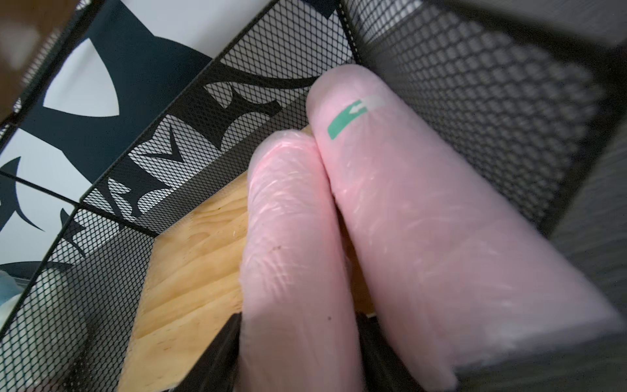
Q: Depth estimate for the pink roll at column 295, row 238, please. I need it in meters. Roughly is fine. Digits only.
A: 0.08
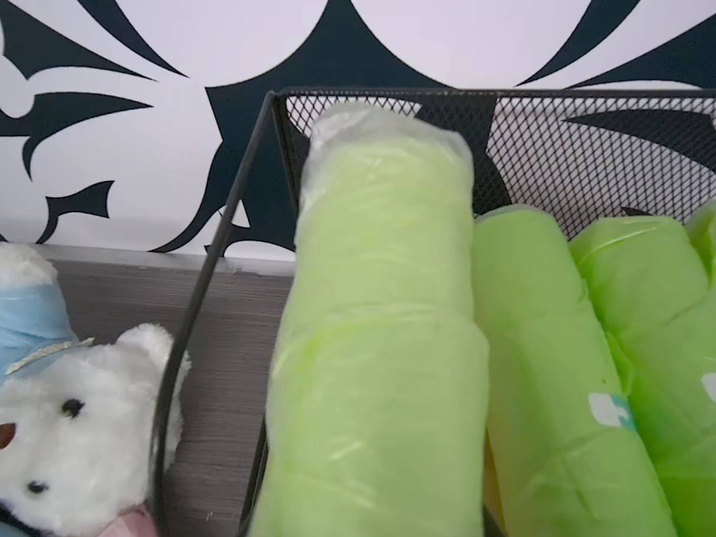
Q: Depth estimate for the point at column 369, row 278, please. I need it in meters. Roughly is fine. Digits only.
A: 0.09
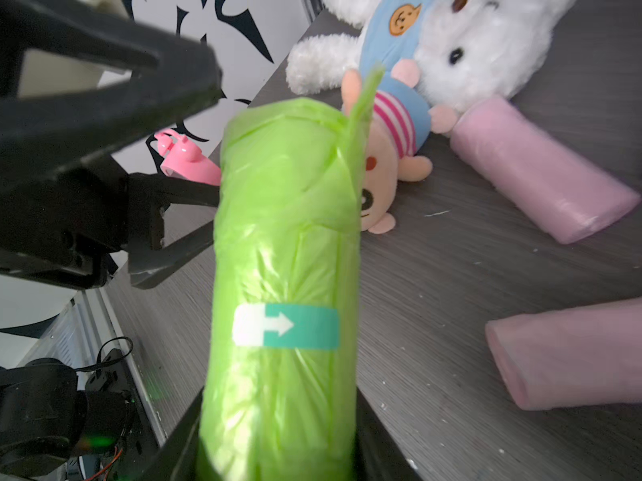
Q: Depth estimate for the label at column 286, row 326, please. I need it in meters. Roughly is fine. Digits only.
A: 0.07
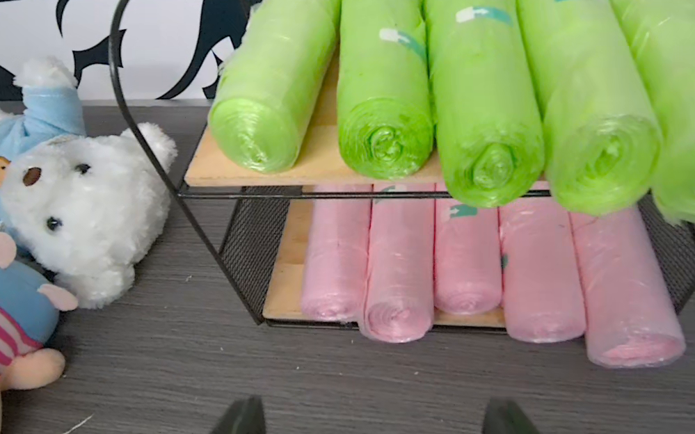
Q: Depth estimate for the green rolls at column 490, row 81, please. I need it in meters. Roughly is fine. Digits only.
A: 0.18
